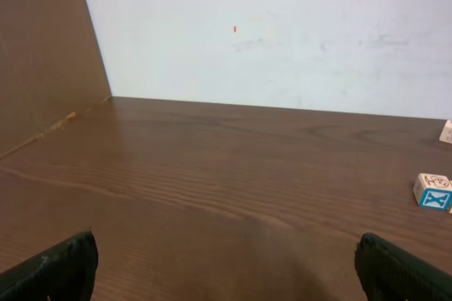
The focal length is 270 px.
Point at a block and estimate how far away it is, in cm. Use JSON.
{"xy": [434, 192], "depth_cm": 31.8}
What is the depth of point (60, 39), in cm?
57.0
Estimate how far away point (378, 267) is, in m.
0.082
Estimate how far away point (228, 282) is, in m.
0.263
